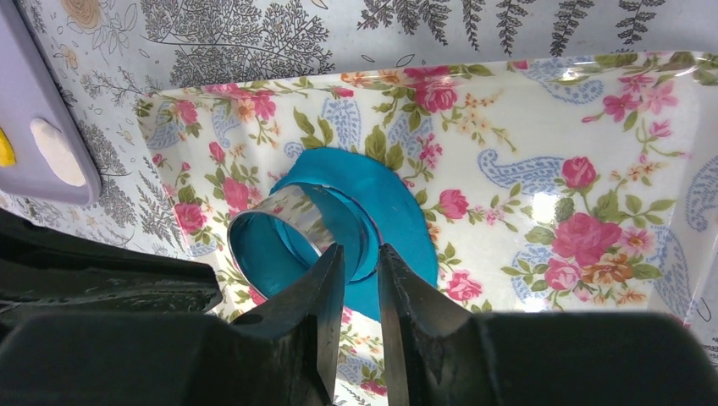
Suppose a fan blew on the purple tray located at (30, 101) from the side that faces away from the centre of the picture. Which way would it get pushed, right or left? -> Right
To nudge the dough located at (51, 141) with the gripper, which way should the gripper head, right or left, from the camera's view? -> Left
